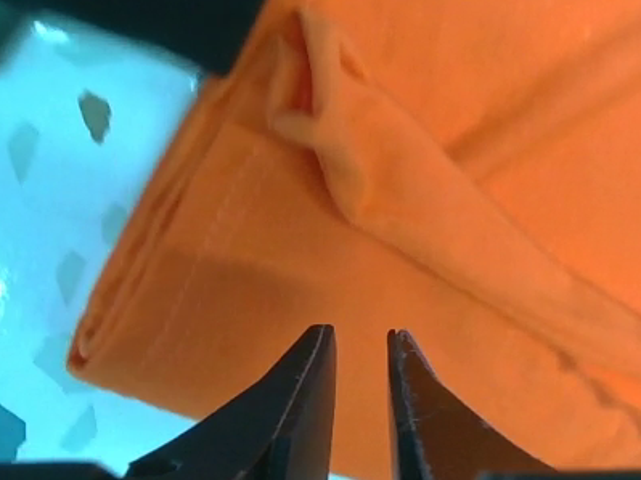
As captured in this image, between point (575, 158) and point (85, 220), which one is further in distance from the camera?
point (575, 158)

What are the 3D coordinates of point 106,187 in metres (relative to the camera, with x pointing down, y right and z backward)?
(-0.014, -0.056, -0.173)

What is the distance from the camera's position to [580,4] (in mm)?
199

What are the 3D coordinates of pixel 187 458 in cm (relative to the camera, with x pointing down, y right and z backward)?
(2.6, -1.6, -7.7)

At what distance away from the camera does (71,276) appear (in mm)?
175

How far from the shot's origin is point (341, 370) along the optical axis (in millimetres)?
200

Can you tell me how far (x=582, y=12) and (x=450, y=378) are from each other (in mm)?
131

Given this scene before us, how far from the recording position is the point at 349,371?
0.660 feet

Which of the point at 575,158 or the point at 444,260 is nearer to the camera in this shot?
the point at 444,260

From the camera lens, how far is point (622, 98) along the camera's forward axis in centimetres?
21.1

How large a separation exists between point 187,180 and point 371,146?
0.164 feet

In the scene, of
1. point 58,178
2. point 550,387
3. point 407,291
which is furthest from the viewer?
point 550,387

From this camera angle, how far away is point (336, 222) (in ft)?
0.613

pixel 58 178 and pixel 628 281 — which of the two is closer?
pixel 58 178

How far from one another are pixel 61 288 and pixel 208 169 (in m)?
0.050

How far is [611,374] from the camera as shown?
229 mm

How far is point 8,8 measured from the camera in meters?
0.148

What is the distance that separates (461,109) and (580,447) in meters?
0.139

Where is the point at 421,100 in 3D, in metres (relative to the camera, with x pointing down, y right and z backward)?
(-0.043, 0.032, -0.192)

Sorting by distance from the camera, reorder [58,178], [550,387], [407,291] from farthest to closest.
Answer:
[550,387]
[407,291]
[58,178]

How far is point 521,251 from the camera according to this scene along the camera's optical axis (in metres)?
0.194

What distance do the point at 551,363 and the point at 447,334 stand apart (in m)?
0.043

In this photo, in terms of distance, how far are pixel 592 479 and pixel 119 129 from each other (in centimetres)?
16.0
